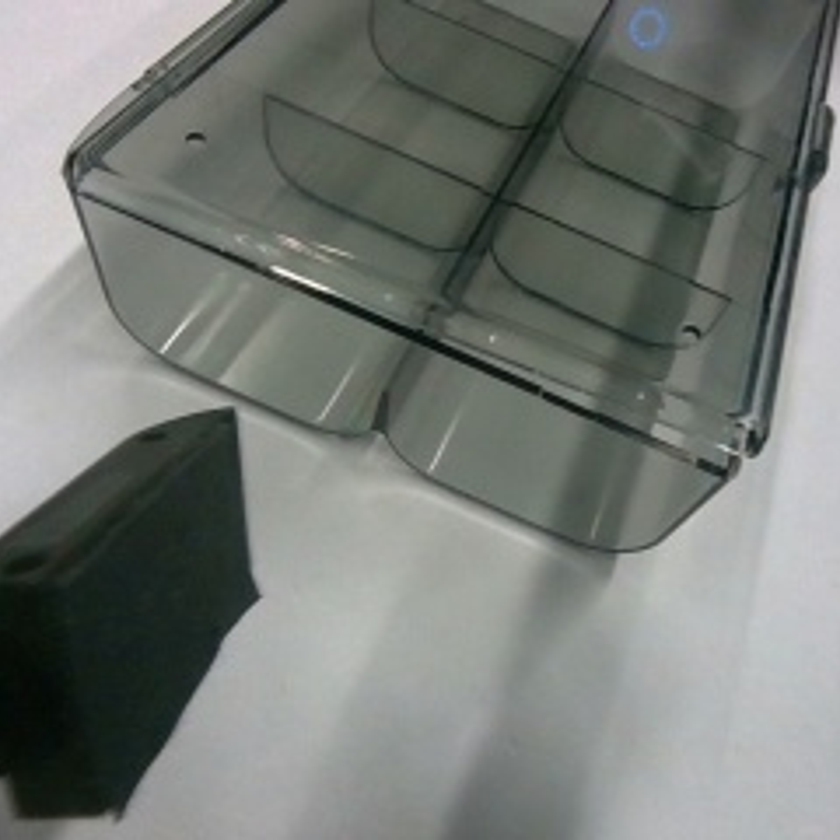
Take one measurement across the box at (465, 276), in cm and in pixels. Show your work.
Actual span ≈ 13.5 cm
Opposite edges: (99, 276), (792, 276)
Apparent span = 792 - 99 = 693 px
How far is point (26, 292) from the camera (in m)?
0.165
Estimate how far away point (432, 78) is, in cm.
23.3
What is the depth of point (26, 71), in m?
0.200
